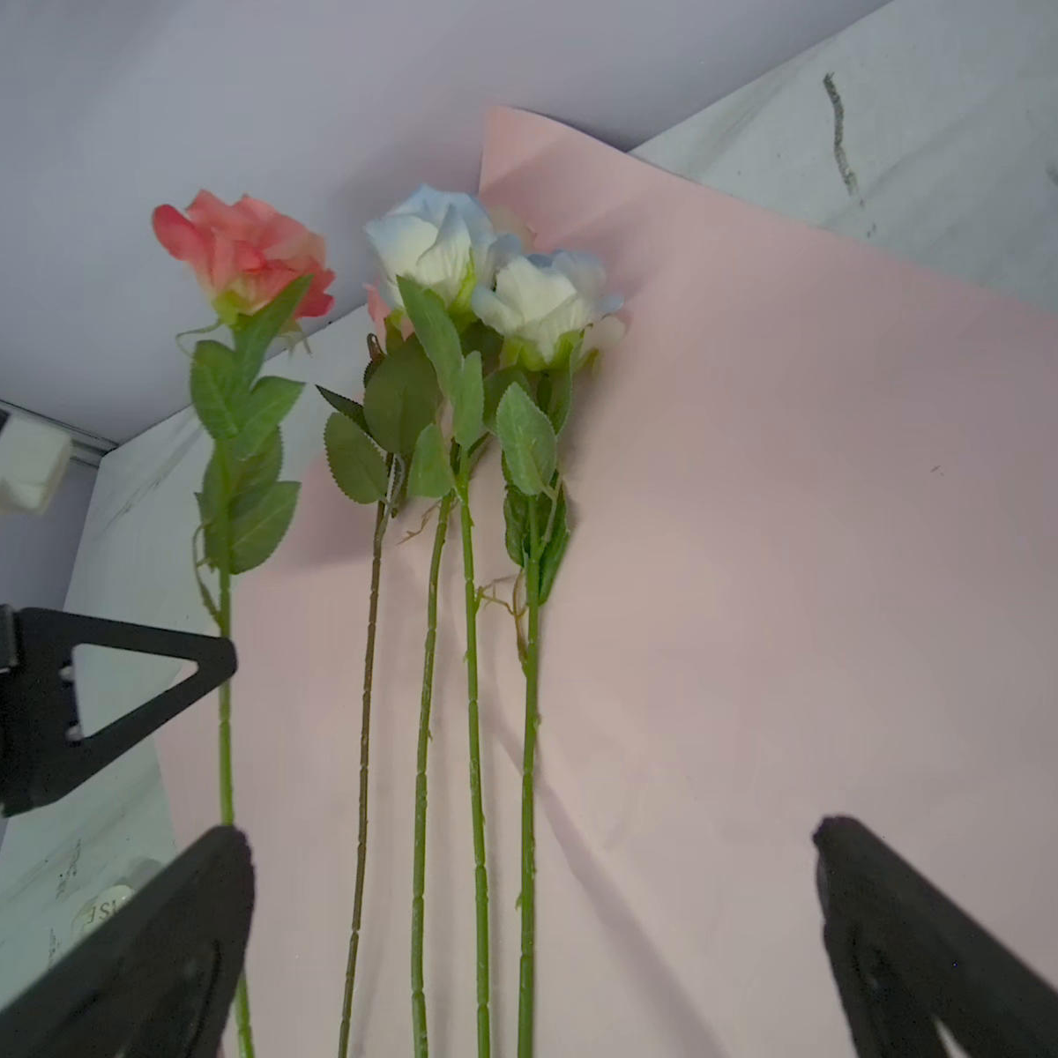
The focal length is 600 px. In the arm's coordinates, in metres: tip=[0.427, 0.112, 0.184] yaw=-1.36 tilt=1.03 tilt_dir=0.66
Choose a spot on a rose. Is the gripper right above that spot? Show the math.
Rose: pixel (244, 248)
Where the gripper would land: (780, 818)
Error right in the picture ≈ -0.167 m
Error up in the picture ≈ 0.230 m
Picture right, in the arm's axes = (cos(yaw), sin(yaw)) = (cos(-1.36), sin(-1.36)) = (0.209, -0.978)
Picture up, in the arm's axes = (-sin(yaw), cos(yaw)) = (0.978, 0.209)
Move = error right × picture right + error up × picture up = -0.167 × (0.209, -0.978) + 0.230 × (0.978, 0.209) = (0.190, 0.211) m
Target = tip + move = (0.427, 0.112) + (0.190, 0.211) = (0.617, 0.323) m
Length of the move = √(0.190² + 0.211²) = 0.284 m
Lined up (within 0.02 m)? 0.284 ≥ 0.02, so no
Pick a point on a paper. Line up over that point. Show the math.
Paper: pixel (972, 575)
Where the gripper would land: (780, 818)
Error right in the picture ≈ 0.075 m
Error up in the picture ≈ 0.071 m
Picture right, in the arm's axes = (cos(yaw), sin(yaw)) = (cos(-1.36), sin(-1.36)) = (0.209, -0.978)
Picture up, in the arm's axes = (-sin(yaw), cos(yaw)) = (0.978, 0.209)
Move = error right × picture right + error up × picture up = 0.075 × (0.209, -0.978) + 0.071 × (0.978, 0.209) = (0.085, -0.059) m
Target = tip + move = (0.427, 0.112) + (0.085, -0.059) = (0.512, 0.053) m
Length of the move = √(0.085² + (-0.059)²) = 0.103 m
Lined up already (within 0.02 m)? 0.103 ≥ 0.02, so no
